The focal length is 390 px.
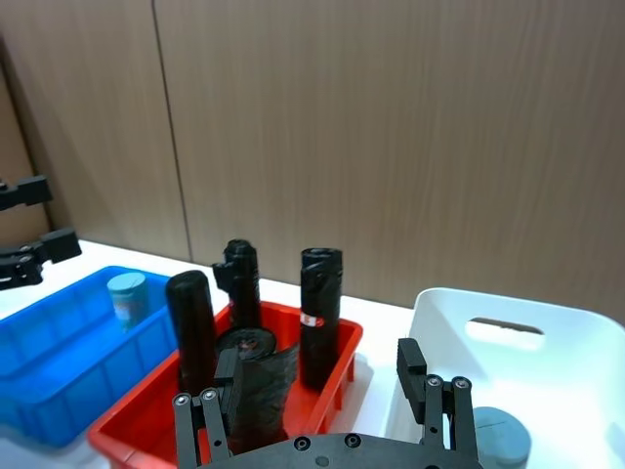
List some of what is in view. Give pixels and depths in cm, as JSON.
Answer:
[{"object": "blue box", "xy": [59, 331], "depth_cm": 52.5}]

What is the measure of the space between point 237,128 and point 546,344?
51.5cm

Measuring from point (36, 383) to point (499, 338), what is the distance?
0.551m

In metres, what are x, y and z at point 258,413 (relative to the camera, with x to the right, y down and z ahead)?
(-0.038, 0.130, 0.278)

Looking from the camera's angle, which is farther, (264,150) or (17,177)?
(17,177)

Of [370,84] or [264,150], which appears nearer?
[370,84]

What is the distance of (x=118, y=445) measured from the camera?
1.007 ft

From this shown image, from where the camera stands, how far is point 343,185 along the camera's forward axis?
1.906 feet

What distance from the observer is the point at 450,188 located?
20.46 inches

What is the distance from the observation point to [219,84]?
23.75 inches

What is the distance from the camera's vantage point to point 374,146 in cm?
54.0

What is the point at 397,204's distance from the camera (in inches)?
21.96

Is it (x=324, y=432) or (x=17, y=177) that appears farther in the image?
(x=17, y=177)

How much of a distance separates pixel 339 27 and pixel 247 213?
32.5 centimetres

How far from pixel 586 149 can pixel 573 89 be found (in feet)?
0.229

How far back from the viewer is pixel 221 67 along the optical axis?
1.939 ft

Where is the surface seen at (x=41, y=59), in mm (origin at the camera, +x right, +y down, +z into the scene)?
(-509, -333, 721)

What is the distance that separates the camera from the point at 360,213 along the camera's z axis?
1.923 ft
